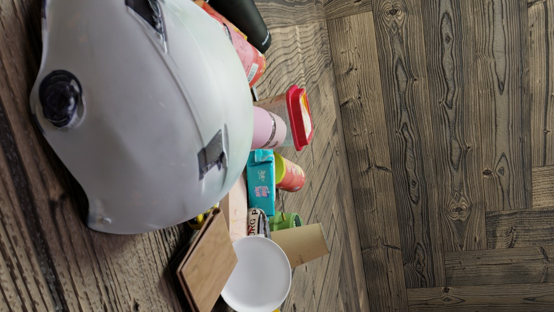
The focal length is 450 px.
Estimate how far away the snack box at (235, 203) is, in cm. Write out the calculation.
Edges: (240, 175), (244, 236)
Real span ≈ 10.1 cm
Span in pixels = sqrt((244 - 240)^2 + (236 - 175)^2) = 61 px
Distance from the camera = focal length * real span / span in pixels = 450 * 10.1 / 61 = 74.5 cm
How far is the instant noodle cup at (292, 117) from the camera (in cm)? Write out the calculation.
Edges: (276, 95), (301, 150)
Real span ≈ 11.8 cm
Span in pixels = sqrt((301 - 276)^2 + (150 - 95)^2) = 60 px
Distance from the camera = focal length * real span / span in pixels = 450 * 11.8 / 60 = 88.5 cm
